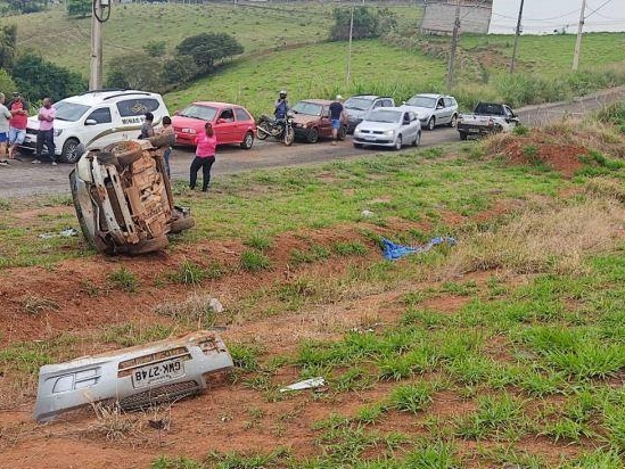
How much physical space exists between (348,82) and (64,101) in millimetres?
27364

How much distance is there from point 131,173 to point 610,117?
2221 cm

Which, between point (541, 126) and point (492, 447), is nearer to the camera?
point (492, 447)

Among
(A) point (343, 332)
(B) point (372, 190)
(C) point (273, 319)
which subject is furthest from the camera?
(B) point (372, 190)

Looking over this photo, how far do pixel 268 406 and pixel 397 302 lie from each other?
3515 mm

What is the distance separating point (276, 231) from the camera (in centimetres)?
1284

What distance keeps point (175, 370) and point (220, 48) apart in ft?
195

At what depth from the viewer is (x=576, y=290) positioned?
8214 millimetres

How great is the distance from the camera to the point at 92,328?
896 centimetres

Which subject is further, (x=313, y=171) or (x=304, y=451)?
(x=313, y=171)

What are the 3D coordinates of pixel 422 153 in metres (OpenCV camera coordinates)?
(3.58, -2.64, 23.62)

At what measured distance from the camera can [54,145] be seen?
58.4ft

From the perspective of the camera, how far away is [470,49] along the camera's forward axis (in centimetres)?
6784

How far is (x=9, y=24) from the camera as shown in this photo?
207 feet

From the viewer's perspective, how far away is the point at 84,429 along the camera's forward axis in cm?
546

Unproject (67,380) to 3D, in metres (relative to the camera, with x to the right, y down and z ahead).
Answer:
(-1.95, 1.17, 5.80)

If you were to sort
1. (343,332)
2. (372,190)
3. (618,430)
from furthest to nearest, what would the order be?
(372,190), (343,332), (618,430)

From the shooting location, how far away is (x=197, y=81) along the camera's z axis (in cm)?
6004

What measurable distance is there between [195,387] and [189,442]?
3.14 feet

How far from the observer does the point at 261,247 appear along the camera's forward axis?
39.6 ft

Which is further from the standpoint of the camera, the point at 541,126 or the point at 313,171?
the point at 541,126

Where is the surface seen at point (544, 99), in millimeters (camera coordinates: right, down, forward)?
(14365, -8346, 45091)

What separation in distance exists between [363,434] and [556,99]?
4448 centimetres
